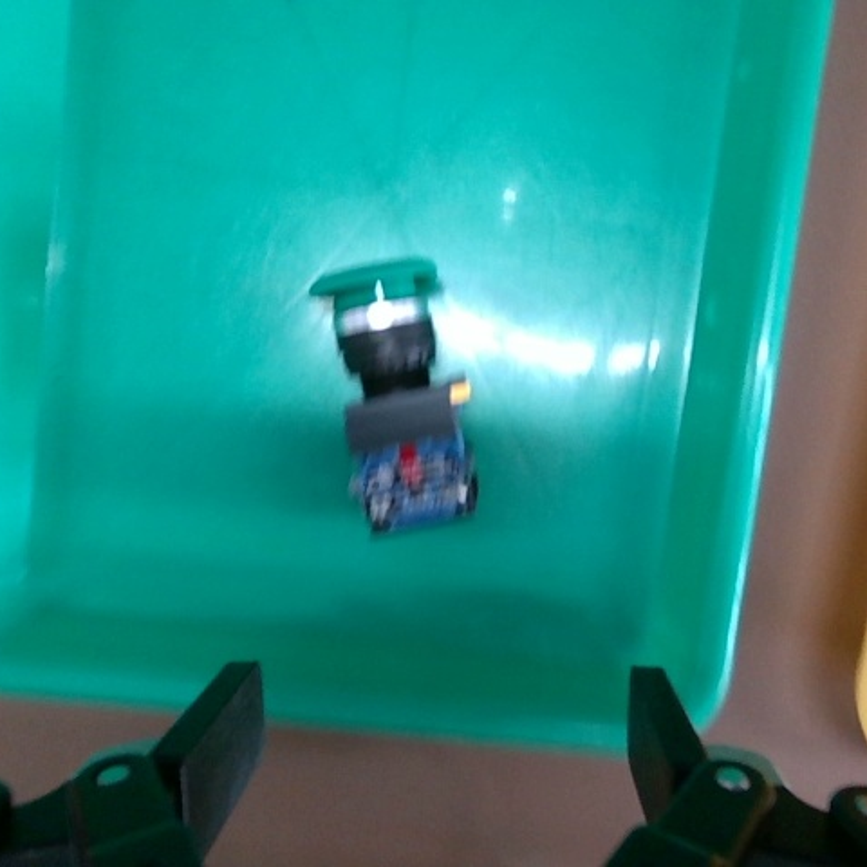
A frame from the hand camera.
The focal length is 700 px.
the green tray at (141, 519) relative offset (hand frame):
Left by 10.7 centimeters, up by 2.4 centimeters, forward by 7.2 centimeters
